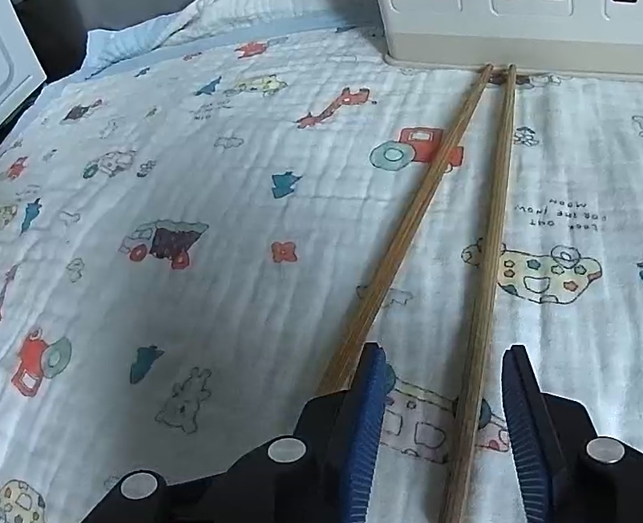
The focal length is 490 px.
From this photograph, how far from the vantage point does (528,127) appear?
8.50 inches

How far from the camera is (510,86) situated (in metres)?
0.23

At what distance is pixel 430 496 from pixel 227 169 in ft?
0.65

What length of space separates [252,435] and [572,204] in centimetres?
15.0

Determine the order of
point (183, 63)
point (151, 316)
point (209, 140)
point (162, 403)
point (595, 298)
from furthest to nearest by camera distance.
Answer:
point (183, 63)
point (209, 140)
point (151, 316)
point (162, 403)
point (595, 298)

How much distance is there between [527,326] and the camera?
15.1cm

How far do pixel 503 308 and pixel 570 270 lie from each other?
29 mm

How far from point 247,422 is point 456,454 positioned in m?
0.07

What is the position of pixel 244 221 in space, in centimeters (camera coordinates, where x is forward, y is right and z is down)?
(23.1, -3.6, -1.8)

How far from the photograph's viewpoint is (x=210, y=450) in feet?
0.53

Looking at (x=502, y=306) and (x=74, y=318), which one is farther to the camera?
(x=74, y=318)

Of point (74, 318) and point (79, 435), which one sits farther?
point (74, 318)

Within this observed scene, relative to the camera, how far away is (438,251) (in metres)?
0.18

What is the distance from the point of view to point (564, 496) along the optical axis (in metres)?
0.06

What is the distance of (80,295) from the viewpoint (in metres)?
0.24

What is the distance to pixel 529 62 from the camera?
244mm

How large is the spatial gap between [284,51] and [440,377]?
0.942ft

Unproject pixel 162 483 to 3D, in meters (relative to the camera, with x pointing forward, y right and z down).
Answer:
(0.076, -0.029, 0.037)

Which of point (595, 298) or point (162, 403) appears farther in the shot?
point (162, 403)

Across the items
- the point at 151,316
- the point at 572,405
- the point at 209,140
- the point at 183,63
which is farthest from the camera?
the point at 183,63

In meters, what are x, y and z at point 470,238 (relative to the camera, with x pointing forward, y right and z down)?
(0.183, 0.057, -0.009)

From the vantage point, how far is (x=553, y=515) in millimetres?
62

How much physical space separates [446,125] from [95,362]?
20.4 centimetres
